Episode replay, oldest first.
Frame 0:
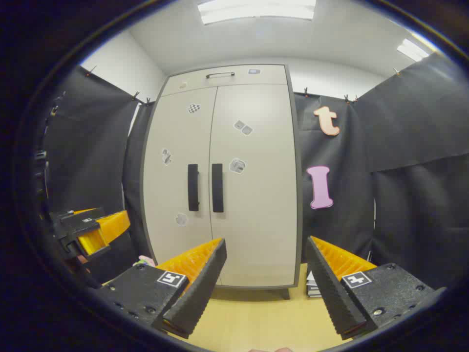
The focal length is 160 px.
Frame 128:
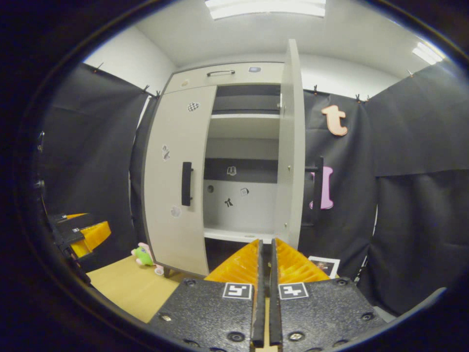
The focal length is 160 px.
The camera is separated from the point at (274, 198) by 72.6 cm.
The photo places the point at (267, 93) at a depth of 52.5 cm.
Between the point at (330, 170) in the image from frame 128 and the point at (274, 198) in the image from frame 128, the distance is 46.8 cm.
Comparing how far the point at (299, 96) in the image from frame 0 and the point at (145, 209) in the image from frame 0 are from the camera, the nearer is the point at (145, 209) in the image from frame 0.
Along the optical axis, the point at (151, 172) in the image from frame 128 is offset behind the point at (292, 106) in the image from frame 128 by 31.4 cm.
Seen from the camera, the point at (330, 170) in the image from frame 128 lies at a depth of 86.2 cm.
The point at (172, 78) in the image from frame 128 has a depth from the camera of 54.5 cm.
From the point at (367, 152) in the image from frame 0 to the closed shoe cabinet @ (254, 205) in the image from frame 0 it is 103.0 cm.
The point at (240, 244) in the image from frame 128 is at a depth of 72.1 cm.
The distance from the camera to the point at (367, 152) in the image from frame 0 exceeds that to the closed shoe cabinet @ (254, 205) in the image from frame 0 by 40.2 cm.
